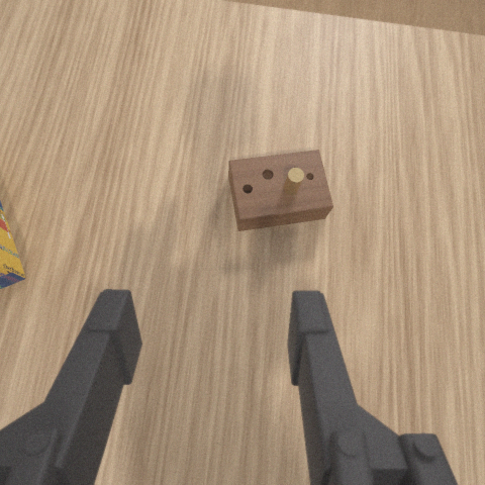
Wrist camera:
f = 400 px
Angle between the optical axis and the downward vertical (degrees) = 18
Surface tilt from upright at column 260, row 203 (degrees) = 90
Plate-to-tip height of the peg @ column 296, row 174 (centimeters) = 2
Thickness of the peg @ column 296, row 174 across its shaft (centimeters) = 1
